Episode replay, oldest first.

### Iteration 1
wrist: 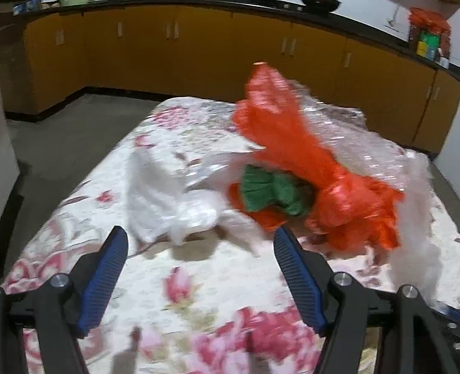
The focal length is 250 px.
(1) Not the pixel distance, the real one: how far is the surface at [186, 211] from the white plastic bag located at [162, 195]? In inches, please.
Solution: 1.1 inches
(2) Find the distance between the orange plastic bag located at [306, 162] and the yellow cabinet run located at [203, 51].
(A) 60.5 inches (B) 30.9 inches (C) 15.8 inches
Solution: (A)
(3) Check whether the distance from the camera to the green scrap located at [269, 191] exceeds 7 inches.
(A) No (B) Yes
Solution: (B)

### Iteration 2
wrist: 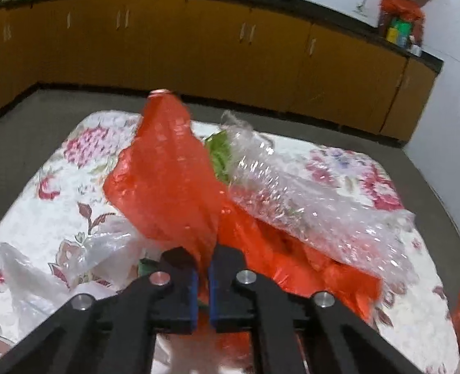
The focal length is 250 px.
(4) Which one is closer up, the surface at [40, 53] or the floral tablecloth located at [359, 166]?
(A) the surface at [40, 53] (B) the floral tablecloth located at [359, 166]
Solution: (B)
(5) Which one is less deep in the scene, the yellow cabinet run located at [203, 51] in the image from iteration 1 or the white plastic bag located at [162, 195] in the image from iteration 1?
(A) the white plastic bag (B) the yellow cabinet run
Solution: (A)

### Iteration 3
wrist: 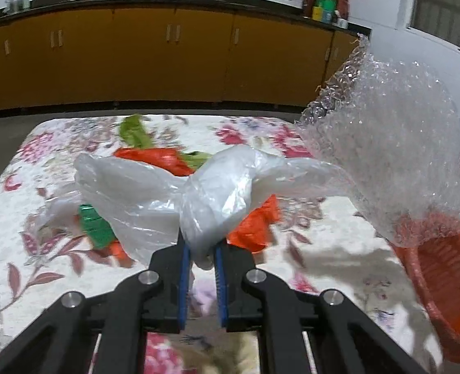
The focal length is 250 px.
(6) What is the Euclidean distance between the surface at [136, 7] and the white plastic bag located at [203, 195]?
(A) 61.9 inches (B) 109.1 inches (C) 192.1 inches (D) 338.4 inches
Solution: (A)
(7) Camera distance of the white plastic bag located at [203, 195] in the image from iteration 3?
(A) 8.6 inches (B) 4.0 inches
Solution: (B)
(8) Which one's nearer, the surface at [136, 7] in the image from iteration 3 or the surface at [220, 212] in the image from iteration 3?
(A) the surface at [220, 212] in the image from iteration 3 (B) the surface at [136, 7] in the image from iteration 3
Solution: (A)

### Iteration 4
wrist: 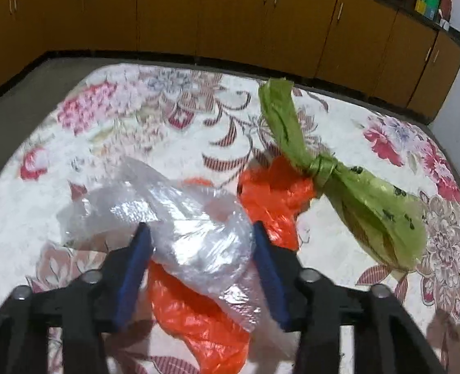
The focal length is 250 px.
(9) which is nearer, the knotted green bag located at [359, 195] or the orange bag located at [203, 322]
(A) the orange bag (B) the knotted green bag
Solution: (A)
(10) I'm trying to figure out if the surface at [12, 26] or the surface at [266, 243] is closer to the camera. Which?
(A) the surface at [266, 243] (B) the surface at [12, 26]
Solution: (A)
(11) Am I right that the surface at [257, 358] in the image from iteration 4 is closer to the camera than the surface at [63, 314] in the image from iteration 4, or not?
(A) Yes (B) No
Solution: (B)
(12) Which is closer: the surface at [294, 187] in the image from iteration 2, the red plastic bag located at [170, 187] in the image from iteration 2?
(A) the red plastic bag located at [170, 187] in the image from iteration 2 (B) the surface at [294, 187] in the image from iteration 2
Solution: (A)
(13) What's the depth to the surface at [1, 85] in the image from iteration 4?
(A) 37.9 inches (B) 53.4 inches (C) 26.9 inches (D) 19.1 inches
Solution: (A)
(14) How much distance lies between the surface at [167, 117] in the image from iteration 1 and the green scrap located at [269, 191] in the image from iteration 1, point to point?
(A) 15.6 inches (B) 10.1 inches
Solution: (B)
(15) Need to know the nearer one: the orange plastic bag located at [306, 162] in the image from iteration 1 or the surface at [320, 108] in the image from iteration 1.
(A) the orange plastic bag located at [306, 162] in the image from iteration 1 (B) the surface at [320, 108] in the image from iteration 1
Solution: (A)
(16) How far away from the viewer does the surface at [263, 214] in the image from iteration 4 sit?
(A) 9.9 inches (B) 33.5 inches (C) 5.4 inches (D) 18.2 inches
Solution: (C)
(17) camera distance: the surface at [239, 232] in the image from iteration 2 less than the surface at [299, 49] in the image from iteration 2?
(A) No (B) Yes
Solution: (B)
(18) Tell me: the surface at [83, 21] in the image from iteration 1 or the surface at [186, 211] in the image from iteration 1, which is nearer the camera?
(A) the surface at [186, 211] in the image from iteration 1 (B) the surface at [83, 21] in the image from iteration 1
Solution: (A)
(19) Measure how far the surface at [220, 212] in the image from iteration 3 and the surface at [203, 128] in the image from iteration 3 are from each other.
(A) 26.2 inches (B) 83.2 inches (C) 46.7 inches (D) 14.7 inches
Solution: (D)
